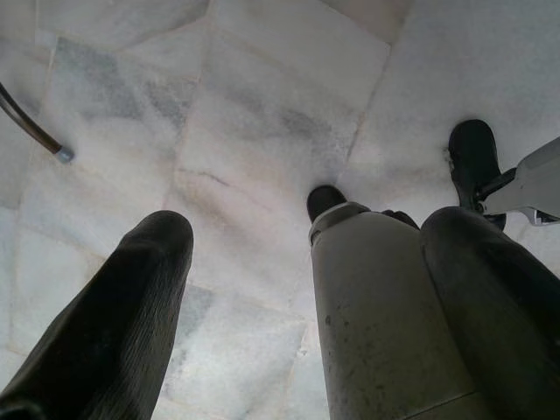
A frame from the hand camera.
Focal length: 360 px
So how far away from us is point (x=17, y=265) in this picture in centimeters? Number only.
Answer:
66.9
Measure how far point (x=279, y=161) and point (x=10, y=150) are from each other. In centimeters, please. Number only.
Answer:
49.1
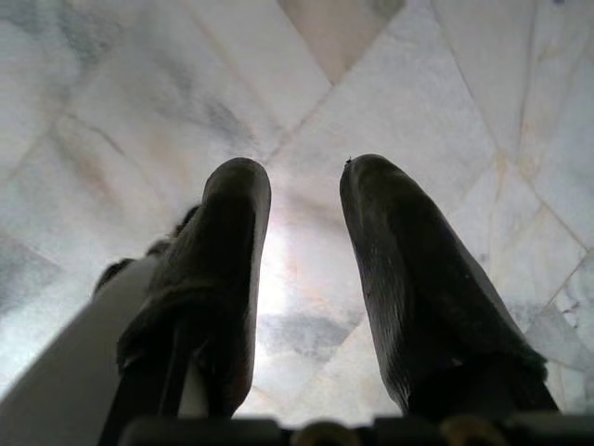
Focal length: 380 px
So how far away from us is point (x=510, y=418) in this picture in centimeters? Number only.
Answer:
7.3
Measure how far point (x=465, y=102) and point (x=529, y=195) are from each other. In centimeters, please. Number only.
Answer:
24.5
